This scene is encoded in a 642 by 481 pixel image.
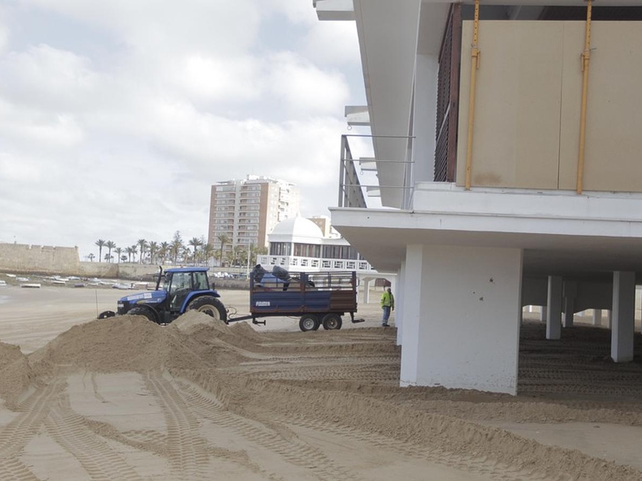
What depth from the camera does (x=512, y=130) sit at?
8.52m

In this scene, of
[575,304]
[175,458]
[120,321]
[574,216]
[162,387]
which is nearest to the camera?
[175,458]

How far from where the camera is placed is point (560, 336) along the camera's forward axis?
2499 cm

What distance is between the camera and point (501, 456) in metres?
6.64

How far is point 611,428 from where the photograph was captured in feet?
26.9

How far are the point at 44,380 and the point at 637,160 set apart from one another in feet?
32.3

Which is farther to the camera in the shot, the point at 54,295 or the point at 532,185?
the point at 54,295

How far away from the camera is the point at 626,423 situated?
852 centimetres

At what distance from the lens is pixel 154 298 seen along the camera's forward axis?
21465 mm

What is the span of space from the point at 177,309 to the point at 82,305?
2276 centimetres

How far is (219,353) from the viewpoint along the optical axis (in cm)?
1567

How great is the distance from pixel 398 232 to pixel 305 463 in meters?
3.54

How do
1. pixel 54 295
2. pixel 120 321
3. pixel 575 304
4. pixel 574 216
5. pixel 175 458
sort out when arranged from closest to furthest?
pixel 175 458 < pixel 574 216 < pixel 120 321 < pixel 575 304 < pixel 54 295

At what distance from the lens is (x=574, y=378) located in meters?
13.7

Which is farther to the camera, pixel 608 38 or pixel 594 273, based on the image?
pixel 594 273

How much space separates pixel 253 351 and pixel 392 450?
1060 centimetres

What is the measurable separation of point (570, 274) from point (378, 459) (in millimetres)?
15569

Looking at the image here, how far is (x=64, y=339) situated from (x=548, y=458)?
11.2 metres

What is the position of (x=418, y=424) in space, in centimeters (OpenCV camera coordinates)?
(112, 212, 776)

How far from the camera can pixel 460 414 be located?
27.4 ft

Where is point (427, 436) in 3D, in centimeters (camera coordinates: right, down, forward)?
(117, 216, 742)

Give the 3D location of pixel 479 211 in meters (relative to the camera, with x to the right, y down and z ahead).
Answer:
(1.96, -0.36, 8.37)

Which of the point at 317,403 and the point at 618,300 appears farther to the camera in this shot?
the point at 618,300
